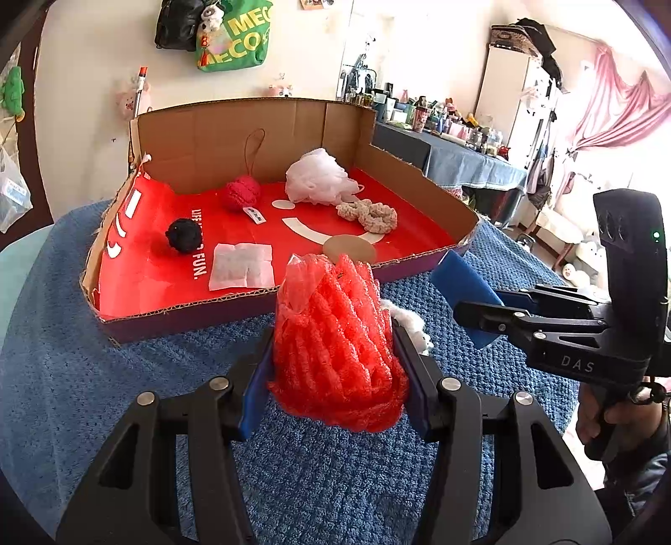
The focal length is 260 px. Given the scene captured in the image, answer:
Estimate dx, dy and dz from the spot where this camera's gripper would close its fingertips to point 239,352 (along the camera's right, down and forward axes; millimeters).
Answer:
(-65, 25, 36)

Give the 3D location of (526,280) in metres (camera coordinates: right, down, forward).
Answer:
(0.274, 0.018, 0.291)

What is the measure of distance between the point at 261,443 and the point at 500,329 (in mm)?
159

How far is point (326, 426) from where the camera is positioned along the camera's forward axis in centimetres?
13.7

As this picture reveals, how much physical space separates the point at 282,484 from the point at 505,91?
95.48 inches

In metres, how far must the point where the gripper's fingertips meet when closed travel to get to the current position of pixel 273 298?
0.062

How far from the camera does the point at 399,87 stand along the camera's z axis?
1345 mm

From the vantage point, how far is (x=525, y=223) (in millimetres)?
2139

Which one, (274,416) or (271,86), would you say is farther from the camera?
(271,86)

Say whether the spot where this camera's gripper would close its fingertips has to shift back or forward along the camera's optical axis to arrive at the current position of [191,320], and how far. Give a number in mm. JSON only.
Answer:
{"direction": "forward", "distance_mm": 27}

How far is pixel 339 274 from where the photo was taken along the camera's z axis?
0.111 m

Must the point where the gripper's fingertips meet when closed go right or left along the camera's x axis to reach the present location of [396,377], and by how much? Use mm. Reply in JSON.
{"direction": "right", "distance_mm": 23}

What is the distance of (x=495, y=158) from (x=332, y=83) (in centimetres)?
106.2

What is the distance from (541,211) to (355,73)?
199.7 centimetres

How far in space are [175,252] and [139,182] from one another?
0.133m

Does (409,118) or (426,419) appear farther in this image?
(409,118)

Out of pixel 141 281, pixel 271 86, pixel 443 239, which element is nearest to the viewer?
pixel 141 281

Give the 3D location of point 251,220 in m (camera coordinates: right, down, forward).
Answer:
(-0.096, -0.056, 0.293)

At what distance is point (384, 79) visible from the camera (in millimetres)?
1268

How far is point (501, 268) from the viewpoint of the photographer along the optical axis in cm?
30.1

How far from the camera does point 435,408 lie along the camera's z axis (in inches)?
2.64

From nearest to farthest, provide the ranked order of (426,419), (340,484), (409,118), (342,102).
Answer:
1. (426,419)
2. (340,484)
3. (342,102)
4. (409,118)

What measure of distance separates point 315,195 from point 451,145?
3.787 ft

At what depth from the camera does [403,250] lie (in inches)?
11.56

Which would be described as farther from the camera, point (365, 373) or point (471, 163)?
point (471, 163)

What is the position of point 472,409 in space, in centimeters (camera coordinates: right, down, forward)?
(4.1, 4.2, 6.0)

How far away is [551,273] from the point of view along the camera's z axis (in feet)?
1.014
